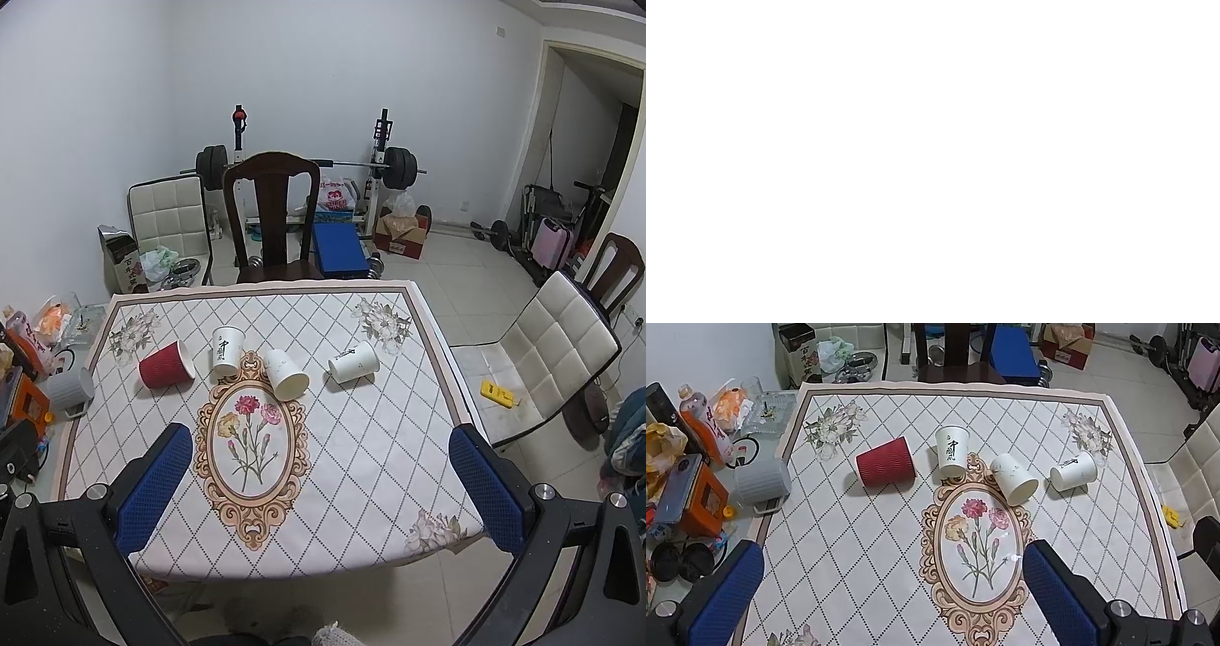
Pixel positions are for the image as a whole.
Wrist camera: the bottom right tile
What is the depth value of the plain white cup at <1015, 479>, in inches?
21.5 in
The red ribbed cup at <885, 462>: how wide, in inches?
2.9 in
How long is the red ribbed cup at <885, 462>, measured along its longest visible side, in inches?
4.0 in
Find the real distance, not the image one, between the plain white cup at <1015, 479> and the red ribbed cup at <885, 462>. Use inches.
9.6 in
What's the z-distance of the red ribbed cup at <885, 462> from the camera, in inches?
23.0 in
